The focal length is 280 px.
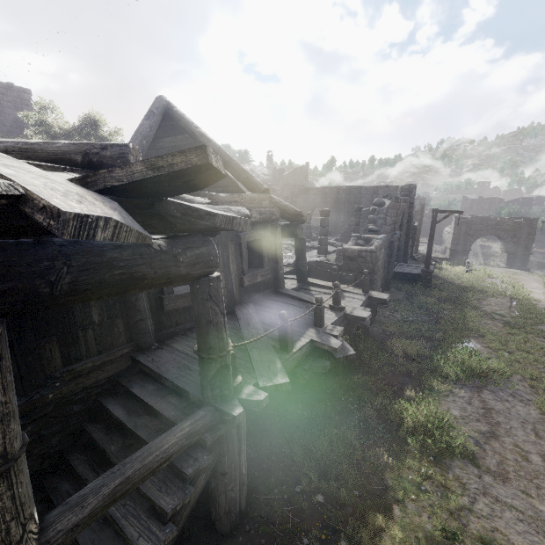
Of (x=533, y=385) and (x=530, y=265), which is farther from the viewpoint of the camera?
(x=530, y=265)

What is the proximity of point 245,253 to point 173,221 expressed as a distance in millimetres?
4663

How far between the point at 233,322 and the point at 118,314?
2580 millimetres

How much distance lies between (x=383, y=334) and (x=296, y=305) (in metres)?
4.78

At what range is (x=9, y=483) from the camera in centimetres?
201

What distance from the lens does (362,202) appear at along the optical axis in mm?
39043

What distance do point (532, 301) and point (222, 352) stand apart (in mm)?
17335

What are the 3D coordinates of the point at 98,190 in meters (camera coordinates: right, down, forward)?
(-1.36, -0.65, 2.22)

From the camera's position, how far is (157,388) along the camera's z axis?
4.61 m

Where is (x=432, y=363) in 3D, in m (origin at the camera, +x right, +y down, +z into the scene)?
(4.88, 2.76, 8.52)

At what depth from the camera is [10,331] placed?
3.69 metres

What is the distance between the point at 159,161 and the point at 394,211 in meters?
15.9

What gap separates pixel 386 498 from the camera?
15.4ft

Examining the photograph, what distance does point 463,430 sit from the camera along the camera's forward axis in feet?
19.6

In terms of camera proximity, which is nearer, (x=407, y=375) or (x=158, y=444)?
(x=158, y=444)

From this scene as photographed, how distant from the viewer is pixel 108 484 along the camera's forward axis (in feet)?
8.86

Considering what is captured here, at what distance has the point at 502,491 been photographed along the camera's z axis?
4.70 metres

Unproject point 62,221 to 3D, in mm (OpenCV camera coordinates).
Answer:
(-971, -235, 1311)

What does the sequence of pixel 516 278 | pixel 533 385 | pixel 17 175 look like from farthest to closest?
pixel 516 278 > pixel 533 385 > pixel 17 175

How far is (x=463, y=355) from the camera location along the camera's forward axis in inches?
352

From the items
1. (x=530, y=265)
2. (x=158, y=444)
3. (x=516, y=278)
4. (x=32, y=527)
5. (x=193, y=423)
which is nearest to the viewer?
(x=32, y=527)

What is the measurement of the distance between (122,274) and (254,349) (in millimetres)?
3210

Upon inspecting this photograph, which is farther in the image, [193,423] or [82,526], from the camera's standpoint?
[193,423]
